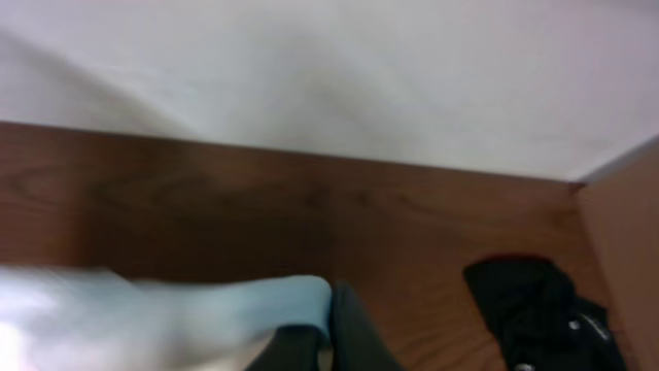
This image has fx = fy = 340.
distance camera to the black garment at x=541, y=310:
20.9 inches
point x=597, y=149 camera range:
23.5 inches
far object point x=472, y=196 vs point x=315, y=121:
point x=472, y=196
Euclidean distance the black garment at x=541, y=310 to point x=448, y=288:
5.9 inches
